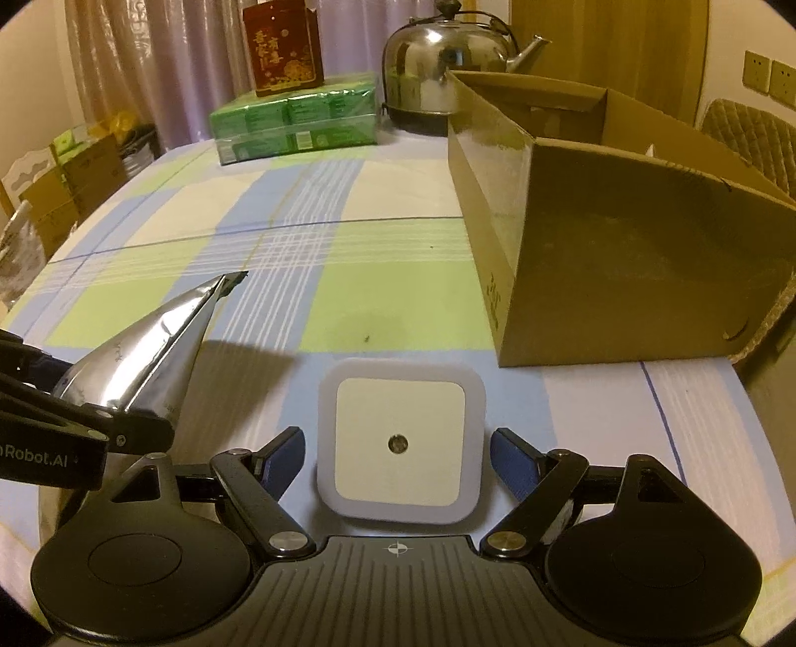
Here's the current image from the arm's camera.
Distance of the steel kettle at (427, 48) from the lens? 44.5cm, roughly.
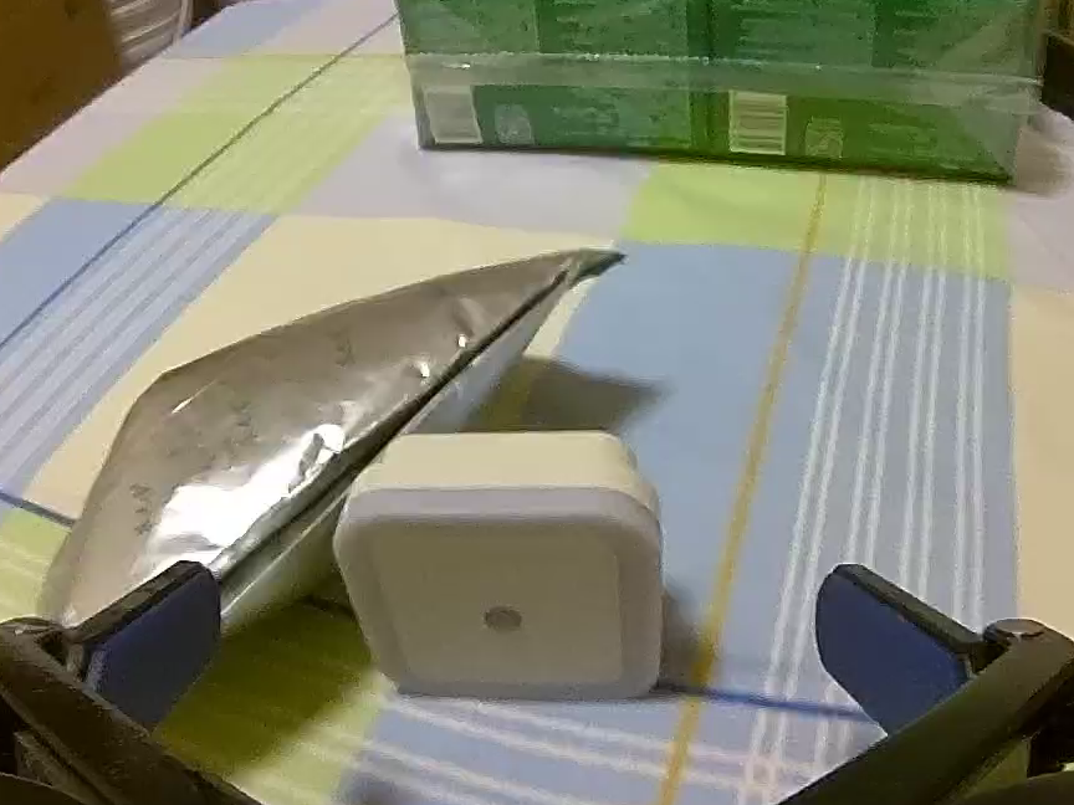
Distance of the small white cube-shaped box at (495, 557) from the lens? 17.1cm, roughly.
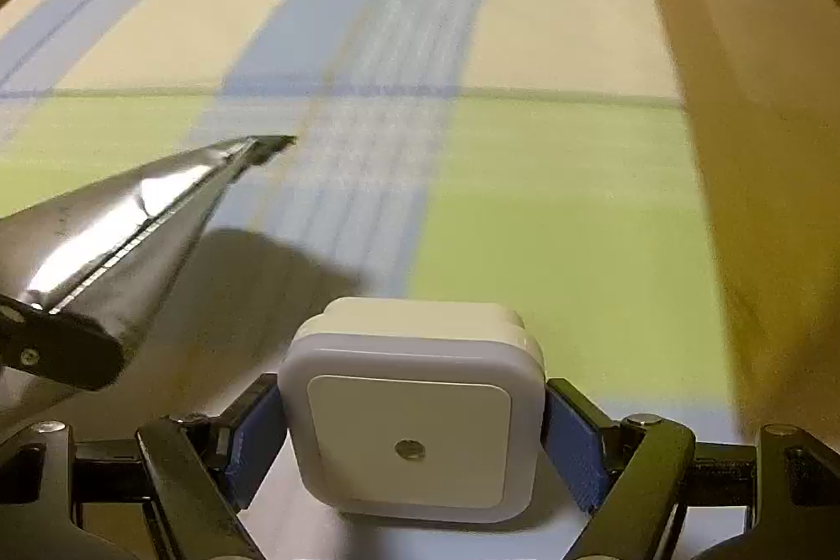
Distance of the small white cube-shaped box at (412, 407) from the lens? 11.9cm, roughly.
